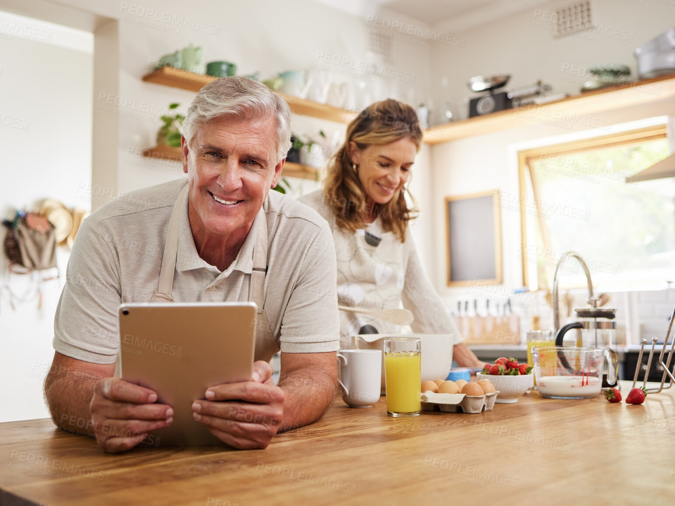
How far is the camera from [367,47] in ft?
16.0

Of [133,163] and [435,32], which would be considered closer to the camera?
[133,163]

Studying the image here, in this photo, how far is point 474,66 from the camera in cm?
511

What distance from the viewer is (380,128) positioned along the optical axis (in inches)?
88.4

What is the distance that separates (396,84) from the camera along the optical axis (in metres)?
5.03

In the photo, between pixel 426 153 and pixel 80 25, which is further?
pixel 426 153

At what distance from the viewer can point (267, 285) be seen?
1.51 m

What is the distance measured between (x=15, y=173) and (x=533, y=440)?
4608 mm

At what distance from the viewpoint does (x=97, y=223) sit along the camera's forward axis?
4.62ft

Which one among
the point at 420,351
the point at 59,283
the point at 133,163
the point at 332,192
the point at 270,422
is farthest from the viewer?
the point at 59,283

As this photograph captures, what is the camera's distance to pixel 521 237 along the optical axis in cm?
478

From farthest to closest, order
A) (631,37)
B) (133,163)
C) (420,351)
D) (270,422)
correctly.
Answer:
1. (631,37)
2. (133,163)
3. (420,351)
4. (270,422)

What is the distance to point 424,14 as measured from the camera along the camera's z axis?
5083mm

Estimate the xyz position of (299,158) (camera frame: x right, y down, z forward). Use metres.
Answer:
(-0.23, -0.58, 4.03)

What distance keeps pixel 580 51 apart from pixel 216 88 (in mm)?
3746

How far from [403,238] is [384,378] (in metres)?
0.73

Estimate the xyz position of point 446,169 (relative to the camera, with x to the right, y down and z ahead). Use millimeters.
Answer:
(853, -650, 5173)

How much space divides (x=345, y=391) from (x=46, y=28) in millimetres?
4520

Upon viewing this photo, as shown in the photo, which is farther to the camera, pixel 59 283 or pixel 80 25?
pixel 59 283

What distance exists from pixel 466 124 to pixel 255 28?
5.29ft

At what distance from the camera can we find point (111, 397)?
3.35 ft

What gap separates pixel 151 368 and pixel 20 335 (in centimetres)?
423

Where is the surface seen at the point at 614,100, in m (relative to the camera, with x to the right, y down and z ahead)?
(1.71, -0.94, 4.11)
